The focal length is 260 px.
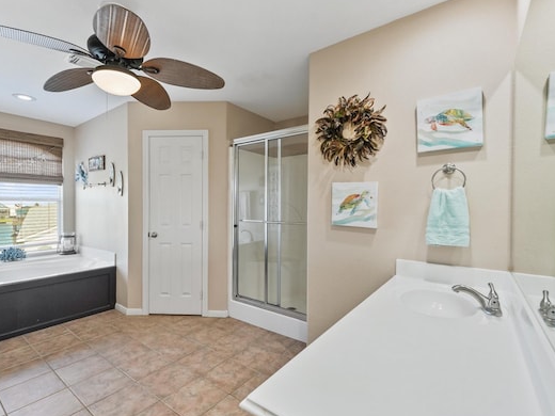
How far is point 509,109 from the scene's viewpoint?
1.38 metres

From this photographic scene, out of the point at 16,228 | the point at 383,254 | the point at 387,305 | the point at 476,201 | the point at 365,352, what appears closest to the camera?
the point at 365,352

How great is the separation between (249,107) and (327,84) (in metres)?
1.48

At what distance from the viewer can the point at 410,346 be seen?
33.8 inches

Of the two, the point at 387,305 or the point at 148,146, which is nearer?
the point at 387,305

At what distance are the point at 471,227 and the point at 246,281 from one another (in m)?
2.28

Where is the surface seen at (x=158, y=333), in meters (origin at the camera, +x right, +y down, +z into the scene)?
(-1.19, 1.25, 2.60)

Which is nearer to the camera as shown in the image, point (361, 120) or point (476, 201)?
point (476, 201)

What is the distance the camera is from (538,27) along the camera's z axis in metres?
1.04

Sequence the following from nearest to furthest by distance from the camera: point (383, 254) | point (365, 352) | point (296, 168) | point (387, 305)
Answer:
point (365, 352) < point (387, 305) < point (383, 254) < point (296, 168)

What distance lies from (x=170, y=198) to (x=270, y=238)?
4.16ft

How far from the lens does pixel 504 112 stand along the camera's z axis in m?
1.39

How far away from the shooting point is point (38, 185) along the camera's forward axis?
11.7 feet

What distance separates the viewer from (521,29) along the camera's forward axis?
4.22ft

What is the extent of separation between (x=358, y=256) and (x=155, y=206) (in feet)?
7.69

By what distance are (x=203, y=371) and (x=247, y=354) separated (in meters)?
0.40

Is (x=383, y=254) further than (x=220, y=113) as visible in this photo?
No

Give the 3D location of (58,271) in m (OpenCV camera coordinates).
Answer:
(-2.75, 0.79, 3.21)

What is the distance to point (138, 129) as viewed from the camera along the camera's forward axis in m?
2.99

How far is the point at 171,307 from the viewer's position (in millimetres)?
3036

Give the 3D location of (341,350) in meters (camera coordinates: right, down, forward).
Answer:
(0.19, 0.43, 0.82)

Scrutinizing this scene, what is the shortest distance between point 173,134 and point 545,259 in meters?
3.13

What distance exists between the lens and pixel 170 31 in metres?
1.77
